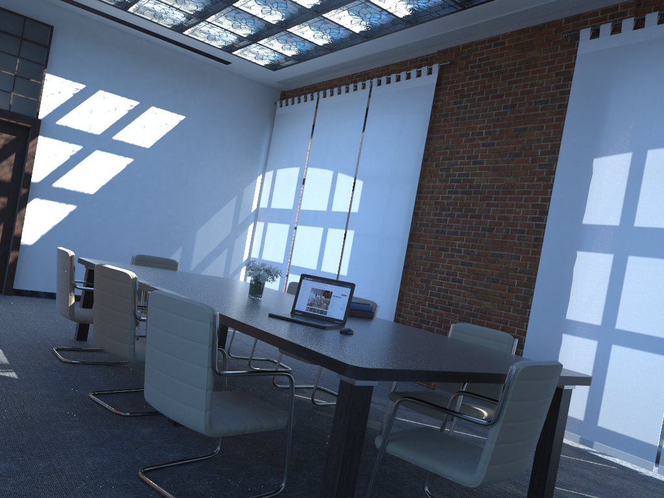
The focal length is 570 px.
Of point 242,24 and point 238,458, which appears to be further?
point 242,24

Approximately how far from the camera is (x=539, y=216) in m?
5.63

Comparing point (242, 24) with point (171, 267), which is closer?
point (171, 267)

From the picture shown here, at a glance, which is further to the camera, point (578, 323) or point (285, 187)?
point (285, 187)

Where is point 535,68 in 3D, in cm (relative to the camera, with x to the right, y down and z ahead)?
(209, -209, 589)

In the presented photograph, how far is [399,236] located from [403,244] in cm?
13

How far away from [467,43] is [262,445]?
5.26 metres

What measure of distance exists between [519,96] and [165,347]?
4873 mm

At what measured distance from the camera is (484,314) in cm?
600

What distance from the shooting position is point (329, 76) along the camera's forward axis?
8748 millimetres

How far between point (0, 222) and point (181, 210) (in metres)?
2.55

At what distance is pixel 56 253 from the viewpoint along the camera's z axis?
26.9 feet

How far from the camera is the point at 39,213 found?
8.00m

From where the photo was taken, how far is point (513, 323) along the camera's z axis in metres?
5.71

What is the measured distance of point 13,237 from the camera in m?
7.77

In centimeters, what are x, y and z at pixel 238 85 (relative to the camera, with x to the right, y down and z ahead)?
(-155, -309, 955)

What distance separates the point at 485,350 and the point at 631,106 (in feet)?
9.29

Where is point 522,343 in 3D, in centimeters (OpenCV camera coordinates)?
(186, 70, 559)

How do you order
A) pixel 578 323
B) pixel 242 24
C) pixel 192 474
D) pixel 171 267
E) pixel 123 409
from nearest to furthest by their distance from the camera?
pixel 192 474 < pixel 123 409 < pixel 578 323 < pixel 171 267 < pixel 242 24

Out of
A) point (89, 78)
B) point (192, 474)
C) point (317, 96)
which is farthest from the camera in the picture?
point (317, 96)

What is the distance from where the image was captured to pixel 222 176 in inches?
376

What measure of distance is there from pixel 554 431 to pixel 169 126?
7.53 metres

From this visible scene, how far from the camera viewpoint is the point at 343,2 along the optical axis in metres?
6.25
